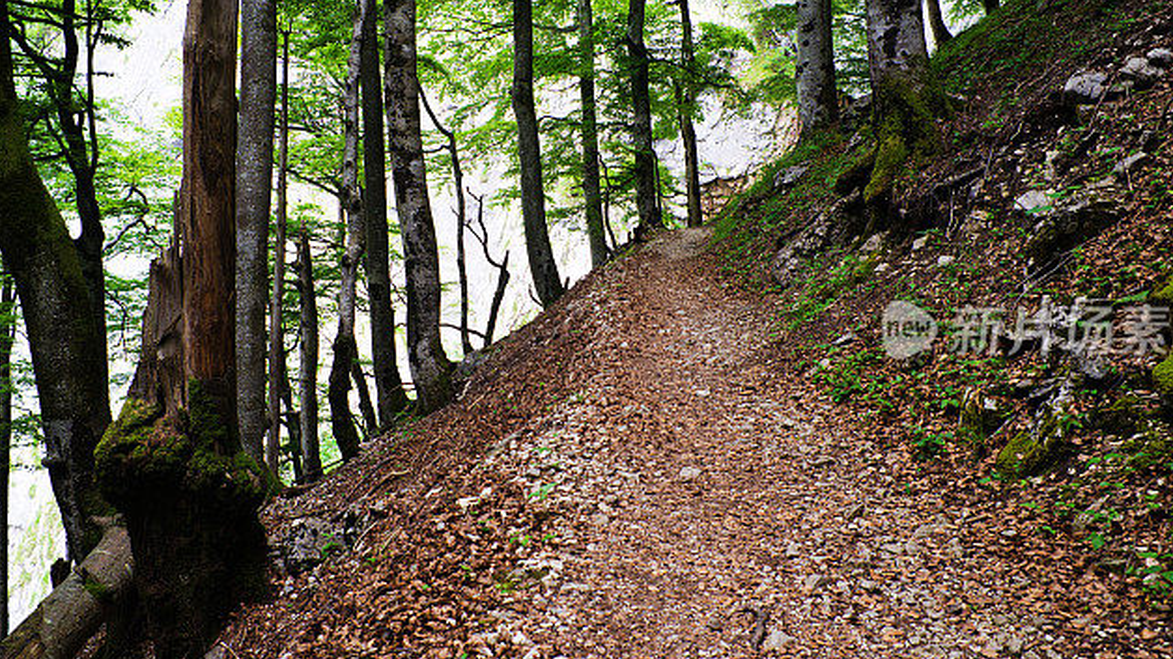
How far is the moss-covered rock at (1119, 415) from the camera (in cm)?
390.0
